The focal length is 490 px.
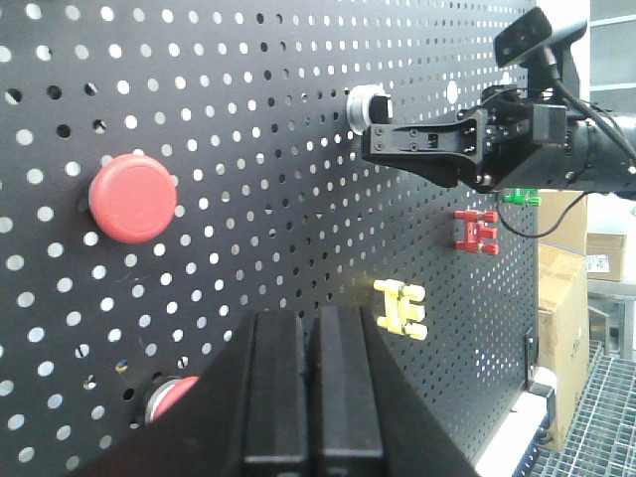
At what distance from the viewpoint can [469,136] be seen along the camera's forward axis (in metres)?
0.325

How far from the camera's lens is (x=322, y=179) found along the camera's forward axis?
1.117 ft

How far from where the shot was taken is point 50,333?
21.0 cm

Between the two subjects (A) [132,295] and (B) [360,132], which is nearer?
(A) [132,295]

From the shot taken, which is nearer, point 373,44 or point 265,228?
point 265,228

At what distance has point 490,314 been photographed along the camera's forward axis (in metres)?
0.600

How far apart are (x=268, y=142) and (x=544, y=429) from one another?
2.107 feet

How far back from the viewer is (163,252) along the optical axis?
248 millimetres

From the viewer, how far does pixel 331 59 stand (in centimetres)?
33.6

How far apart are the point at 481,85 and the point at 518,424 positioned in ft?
1.508

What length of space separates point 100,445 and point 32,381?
49 mm

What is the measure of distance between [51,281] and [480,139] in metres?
0.258

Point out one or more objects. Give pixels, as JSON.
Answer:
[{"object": "red button", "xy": [172, 395]}]

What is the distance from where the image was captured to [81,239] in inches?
8.53

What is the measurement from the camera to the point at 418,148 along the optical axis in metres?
0.331

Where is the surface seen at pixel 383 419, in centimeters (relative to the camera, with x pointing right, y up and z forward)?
(1.1, -3.0, 7.3)

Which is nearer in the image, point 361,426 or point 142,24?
point 361,426

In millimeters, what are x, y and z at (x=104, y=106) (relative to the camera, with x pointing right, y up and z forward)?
(-90, 49, 218)
